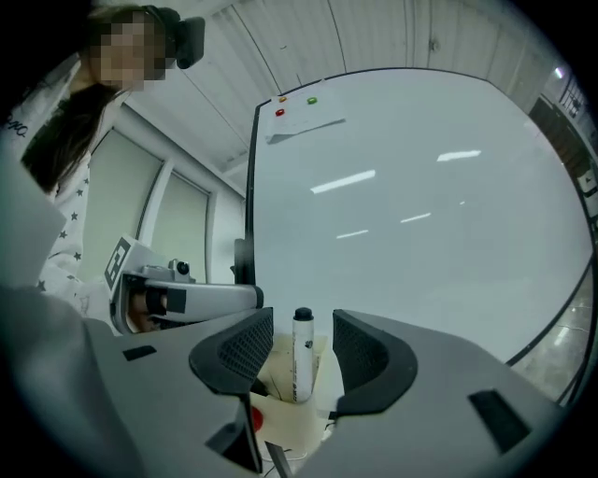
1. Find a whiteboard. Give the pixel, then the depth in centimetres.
420,214, 18 cm
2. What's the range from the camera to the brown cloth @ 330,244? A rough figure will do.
No brown cloth in view, so I can't say.
